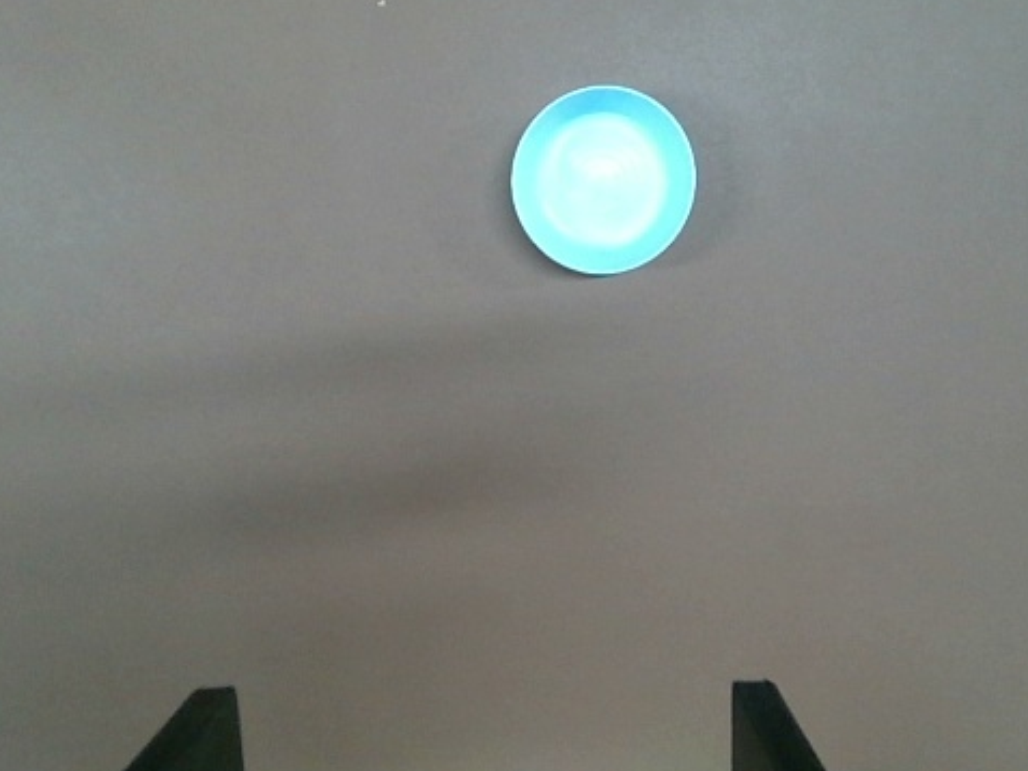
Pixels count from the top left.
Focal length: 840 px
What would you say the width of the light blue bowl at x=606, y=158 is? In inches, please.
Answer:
4.9 inches
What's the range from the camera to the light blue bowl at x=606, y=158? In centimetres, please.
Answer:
57.3 centimetres
